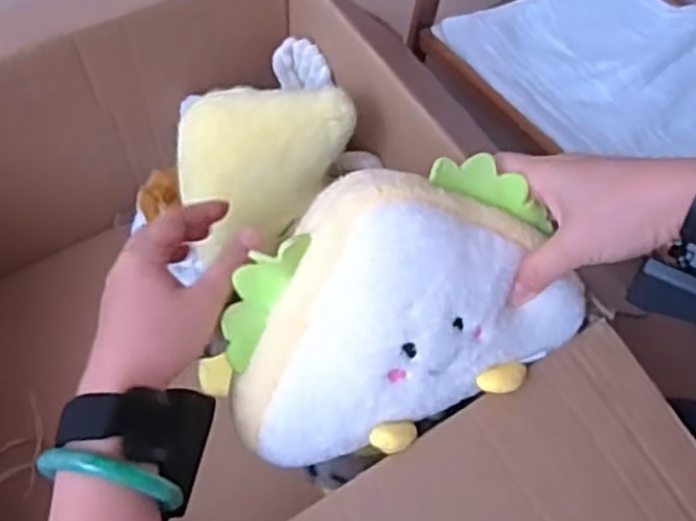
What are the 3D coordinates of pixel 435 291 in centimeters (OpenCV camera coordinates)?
(4.7, 1.6, 39.1)

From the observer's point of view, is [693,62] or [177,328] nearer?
[177,328]

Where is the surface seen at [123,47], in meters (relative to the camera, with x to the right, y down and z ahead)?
(-0.184, -0.175, 0.600)

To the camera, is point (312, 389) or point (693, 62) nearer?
point (312, 389)

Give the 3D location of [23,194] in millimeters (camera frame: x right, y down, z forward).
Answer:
(-309, -63, 697)

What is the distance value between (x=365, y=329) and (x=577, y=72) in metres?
0.60

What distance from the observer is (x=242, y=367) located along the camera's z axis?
420mm

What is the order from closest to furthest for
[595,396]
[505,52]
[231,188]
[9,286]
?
1. [595,396]
2. [231,188]
3. [9,286]
4. [505,52]

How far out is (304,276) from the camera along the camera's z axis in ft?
1.31

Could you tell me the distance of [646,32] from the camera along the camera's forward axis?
89.1 centimetres

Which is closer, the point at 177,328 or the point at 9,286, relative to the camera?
the point at 177,328

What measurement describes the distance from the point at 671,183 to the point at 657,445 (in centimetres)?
16.4

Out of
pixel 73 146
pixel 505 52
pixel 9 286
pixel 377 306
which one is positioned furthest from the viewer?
pixel 505 52

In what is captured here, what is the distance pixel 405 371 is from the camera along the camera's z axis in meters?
0.40

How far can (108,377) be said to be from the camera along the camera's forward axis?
377mm

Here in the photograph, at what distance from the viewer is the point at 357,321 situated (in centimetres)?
38.7

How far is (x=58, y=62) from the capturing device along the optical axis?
0.59 m

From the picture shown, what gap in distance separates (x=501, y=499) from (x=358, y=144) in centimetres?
34.2

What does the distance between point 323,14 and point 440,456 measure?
0.38 meters

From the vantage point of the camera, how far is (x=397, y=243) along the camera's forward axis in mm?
384

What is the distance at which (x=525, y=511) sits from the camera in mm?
406

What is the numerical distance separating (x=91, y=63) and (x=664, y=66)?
646 millimetres

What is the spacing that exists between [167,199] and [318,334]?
0.30m
